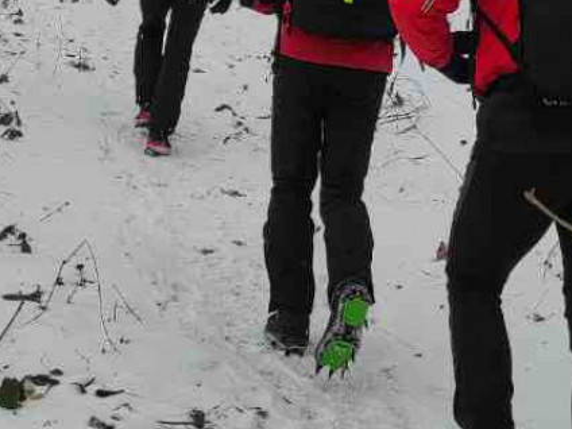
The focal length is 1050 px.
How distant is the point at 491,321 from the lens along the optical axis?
10.8ft

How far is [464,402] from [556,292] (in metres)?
2.14

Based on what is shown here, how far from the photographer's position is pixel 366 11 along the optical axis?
13.6 feet

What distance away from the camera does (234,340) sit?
15.0 ft

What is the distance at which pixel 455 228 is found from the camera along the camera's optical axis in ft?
10.8

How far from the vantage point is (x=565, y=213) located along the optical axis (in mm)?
3206

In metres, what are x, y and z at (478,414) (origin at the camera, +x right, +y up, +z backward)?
(0.58, -0.60, -3.30)

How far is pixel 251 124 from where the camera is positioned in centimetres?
793

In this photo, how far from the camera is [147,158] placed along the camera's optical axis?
22.5ft

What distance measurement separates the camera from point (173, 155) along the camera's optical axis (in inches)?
276

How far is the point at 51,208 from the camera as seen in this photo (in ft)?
18.1

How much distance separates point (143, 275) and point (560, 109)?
262 cm

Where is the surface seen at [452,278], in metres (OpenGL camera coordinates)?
(0.51, -0.19, -3.31)

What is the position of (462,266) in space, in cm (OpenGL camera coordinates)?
(54, -15, -326)
